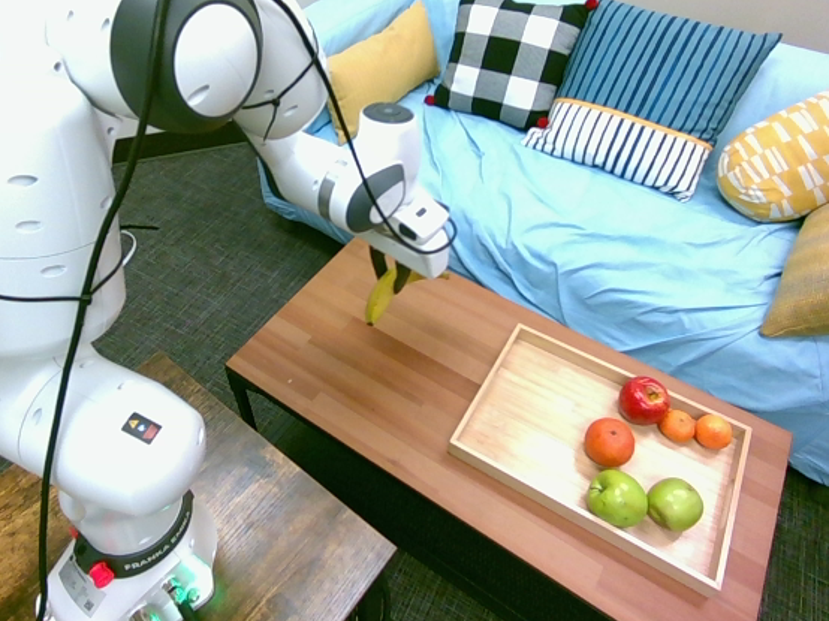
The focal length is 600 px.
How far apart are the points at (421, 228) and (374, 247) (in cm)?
15.1
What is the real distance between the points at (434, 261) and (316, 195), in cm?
22.3
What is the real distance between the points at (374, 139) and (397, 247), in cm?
21.7
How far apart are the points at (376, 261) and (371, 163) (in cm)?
28.3
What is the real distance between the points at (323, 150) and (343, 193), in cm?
8.0
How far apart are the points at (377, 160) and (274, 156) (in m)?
0.133
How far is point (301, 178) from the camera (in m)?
0.800
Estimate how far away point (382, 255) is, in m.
1.012
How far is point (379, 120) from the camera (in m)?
0.789
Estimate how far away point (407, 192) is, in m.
0.822
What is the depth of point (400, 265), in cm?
98.7
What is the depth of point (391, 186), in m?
0.775
